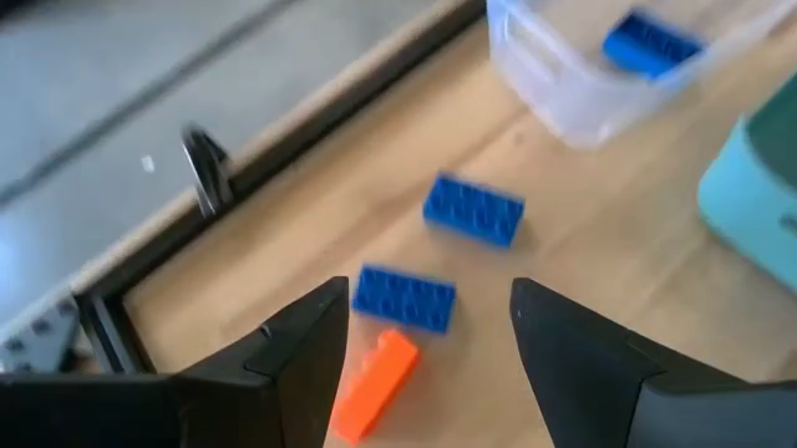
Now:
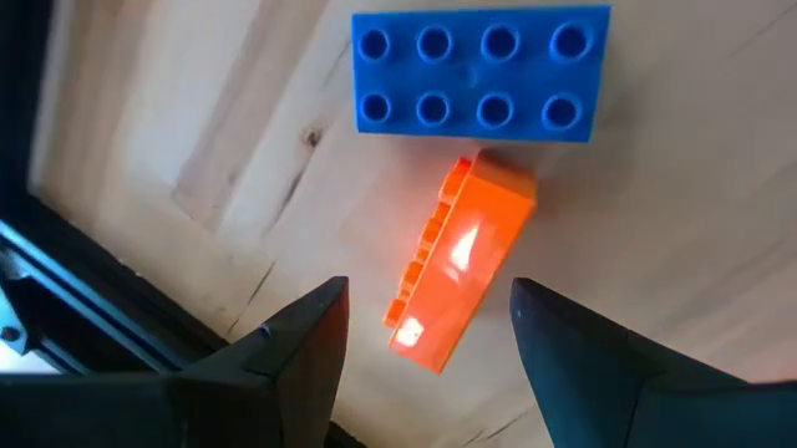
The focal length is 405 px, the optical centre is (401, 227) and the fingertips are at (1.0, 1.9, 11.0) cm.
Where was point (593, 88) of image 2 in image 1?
[448, 310]
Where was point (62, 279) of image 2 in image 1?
[114, 349]
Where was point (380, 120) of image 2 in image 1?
[362, 304]
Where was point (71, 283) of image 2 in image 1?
[117, 351]
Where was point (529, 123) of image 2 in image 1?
[423, 320]
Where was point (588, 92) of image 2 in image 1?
[446, 311]
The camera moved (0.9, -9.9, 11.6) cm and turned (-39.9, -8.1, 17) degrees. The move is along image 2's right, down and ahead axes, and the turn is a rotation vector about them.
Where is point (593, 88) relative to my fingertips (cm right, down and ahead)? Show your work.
Same point in image 1: (448, 310)
Lens distortion: small
With the camera's turn undone = (448, 310) rotated by (39.9, 8.1, -17) degrees = (497, -21)
Parallax in y = -21 - 88 = -109 px
Pixels from centre = -21 - 227 = -248 px
Depth = (focal length × move down - pixels from centre × move ahead) / parallax = (405 × (-9.9) - (-248) × 11.6) / (-109) = (-4009.5 - (-2876.8)) / (-109) = -1132.7 / (-109) = 10.4 cm
Right of the camera = (x - centre x) × depth / focal length = (593 - 401) × 10.4 / 405 = 4.9 cm
Down from the camera = (y - centre y) × depth / focal length = (88 - 227) × 10.4 / 405 = -3.6 cm
Offset = (right, down, depth) - fingertips = (4.9, -3.6, 10.4) - (1.0, 1.9, 11.0) = (3.9, -5.5, -0.6) cm
Is that point where the fingertips would close? no
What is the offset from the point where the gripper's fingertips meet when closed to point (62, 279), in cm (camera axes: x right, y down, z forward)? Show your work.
Same point in image 1: (114, 349)
Lens distortion: small
With the camera's turn undone = (114, 349) rotated by (39.9, 8.1, -17) degrees = (200, 127)
Parallax in y = 127 - 279 = -152 px
Pixels from centre = 127 - 227 = -100 px
Depth = (focal length × move down - pixels from centre × move ahead) / parallax = (405 × (-9.9) - (-100) × 11.6) / (-152) = (-4009.5 - (-1160)) / (-152) = -2849.5 / (-152) = 18.7 cm
Right of the camera ≈ -15.9 cm
Down from the camera ≈ 2.4 cm
Offset = (right, down, depth) - fingertips = (-15.9, 2.4, 18.7) - (1.0, 1.9, 11.0) = (-16.9, 0.5, 7.7) cm
Is that point where the fingertips would close? no
